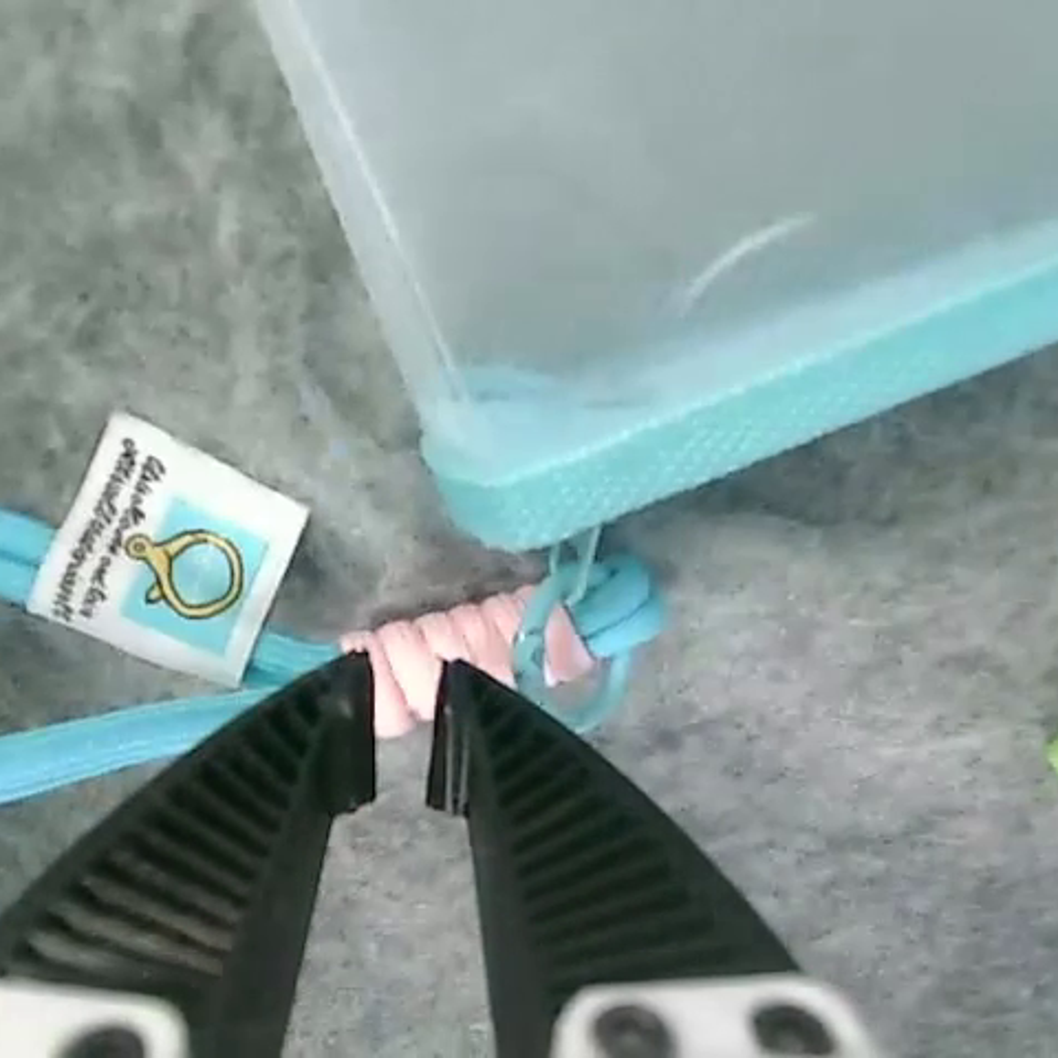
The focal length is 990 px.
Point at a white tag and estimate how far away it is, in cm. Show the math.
Pixel: (173, 549)
Endpoints: (71, 509), (275, 595)
Apparent size = √((275 - 71)² + (595 - 509)²) = 221 px
Physical size ≈ 3.2 cm
Depth = focal length · physical size / apparent size = 990 · 3.2 / 221 = 14.3 cm
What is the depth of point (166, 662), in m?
0.152
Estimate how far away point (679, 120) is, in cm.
12.7
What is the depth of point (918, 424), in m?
0.145
